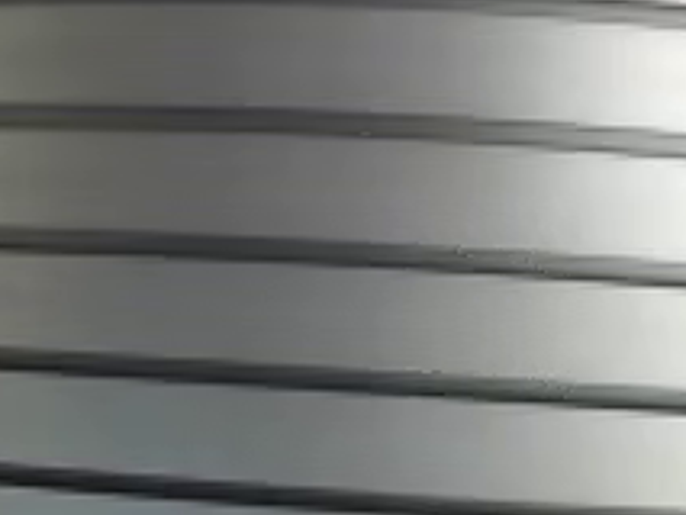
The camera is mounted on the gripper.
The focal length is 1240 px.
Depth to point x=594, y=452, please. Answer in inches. around 18.8 inches
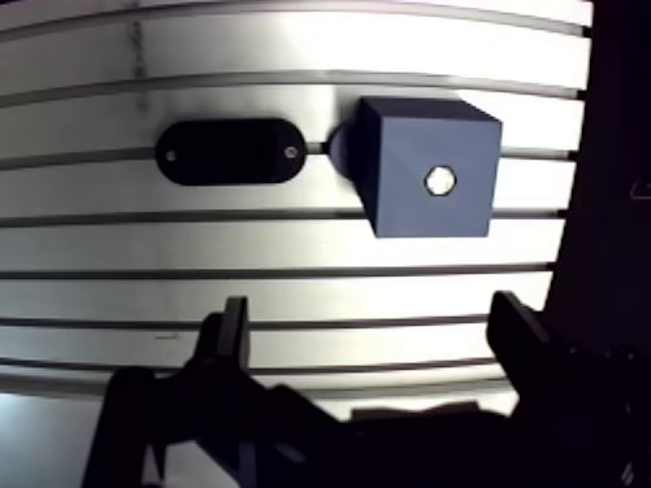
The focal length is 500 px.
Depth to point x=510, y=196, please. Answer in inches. around 14.7 inches
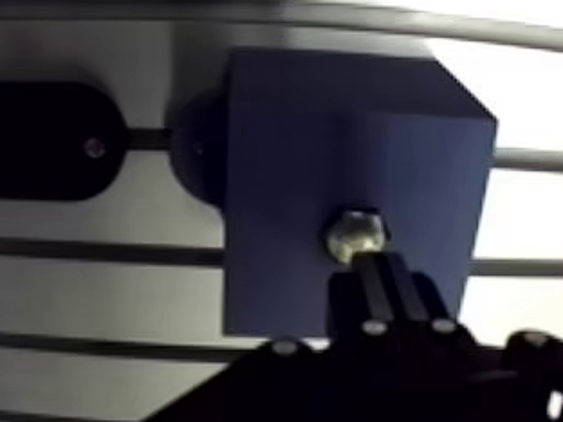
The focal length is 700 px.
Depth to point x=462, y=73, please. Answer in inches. around 9.8 inches
